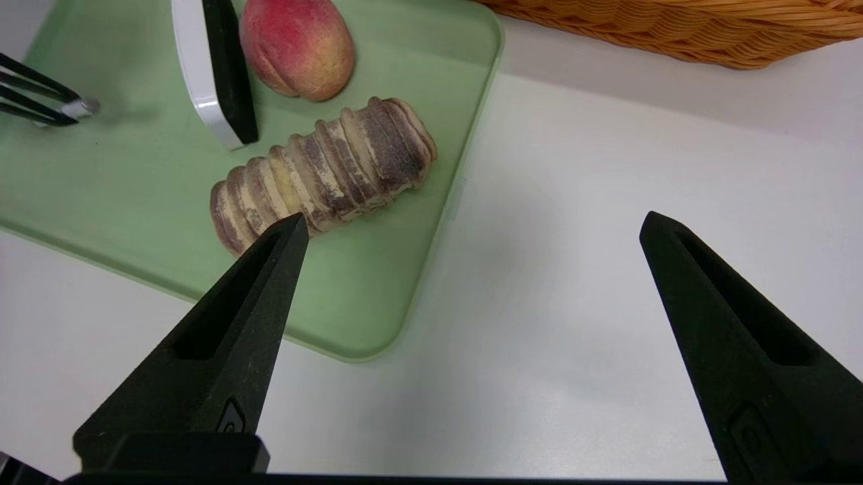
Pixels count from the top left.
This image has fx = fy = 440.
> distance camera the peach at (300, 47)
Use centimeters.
27.0 centimeters
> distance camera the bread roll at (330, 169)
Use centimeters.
26.9 centimeters
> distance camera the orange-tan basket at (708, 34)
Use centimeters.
25.9 centimeters
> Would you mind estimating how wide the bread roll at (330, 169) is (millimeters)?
62 millimeters
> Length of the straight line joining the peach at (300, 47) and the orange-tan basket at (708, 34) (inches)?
9.7 inches
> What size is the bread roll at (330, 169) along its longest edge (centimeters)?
14.7 centimeters
